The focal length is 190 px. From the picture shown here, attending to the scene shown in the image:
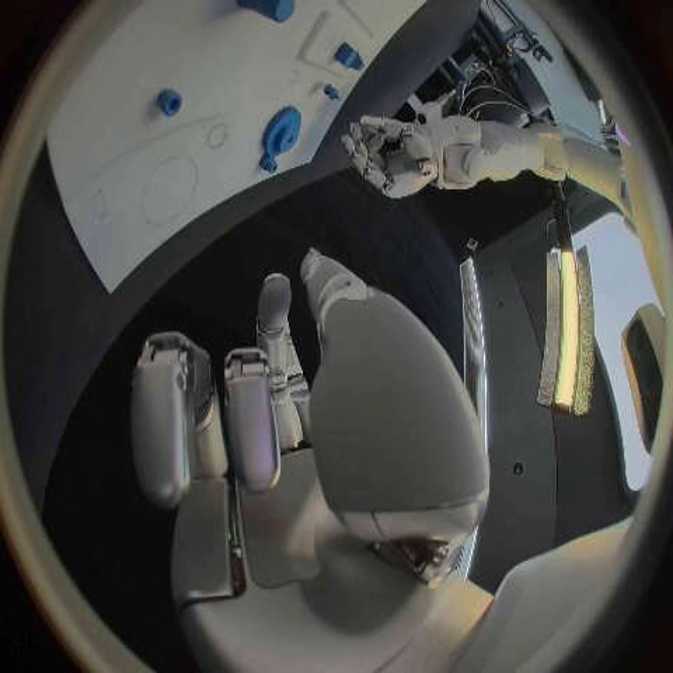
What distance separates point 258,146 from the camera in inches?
7.17

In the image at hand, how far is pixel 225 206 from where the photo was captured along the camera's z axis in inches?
8.82

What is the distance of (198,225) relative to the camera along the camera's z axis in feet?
0.643

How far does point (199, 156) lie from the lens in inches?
4.79

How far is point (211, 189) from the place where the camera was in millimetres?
170

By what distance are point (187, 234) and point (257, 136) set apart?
0.131 metres

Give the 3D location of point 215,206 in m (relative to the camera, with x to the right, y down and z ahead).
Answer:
(-0.158, -0.139, 0.204)

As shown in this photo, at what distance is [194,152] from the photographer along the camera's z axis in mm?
112

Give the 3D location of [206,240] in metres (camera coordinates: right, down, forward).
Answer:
(-0.189, -0.115, 0.234)

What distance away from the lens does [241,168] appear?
0.190 metres

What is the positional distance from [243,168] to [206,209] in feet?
0.207

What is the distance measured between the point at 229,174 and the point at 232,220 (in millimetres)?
90

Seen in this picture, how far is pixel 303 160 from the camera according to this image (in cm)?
31.2

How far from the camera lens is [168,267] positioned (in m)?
0.191

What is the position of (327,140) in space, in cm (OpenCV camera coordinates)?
(-1.1, -34.6, 33.5)
